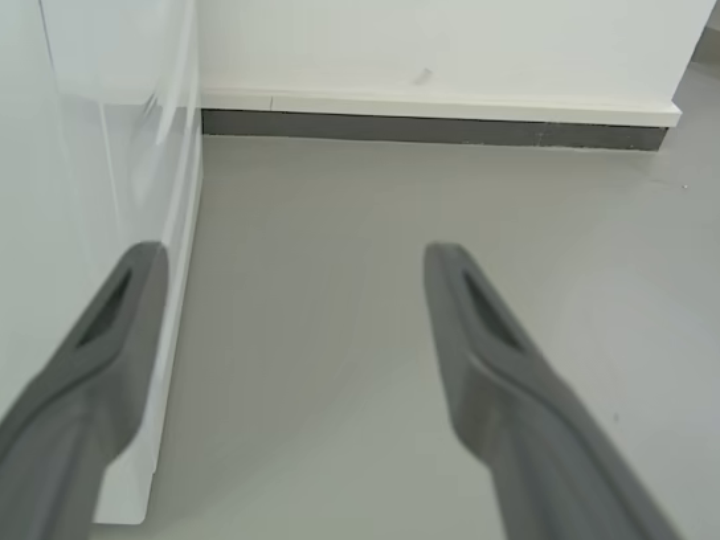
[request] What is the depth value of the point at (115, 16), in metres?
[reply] 0.328 metres.
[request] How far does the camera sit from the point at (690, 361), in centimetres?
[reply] 73.6 centimetres.
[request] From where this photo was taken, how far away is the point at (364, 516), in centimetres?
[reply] 56.7 centimetres.
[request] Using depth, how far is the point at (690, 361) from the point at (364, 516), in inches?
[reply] 15.7 inches.
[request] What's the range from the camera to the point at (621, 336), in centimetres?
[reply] 75.2 centimetres.
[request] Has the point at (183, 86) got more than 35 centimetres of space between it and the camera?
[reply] Yes.
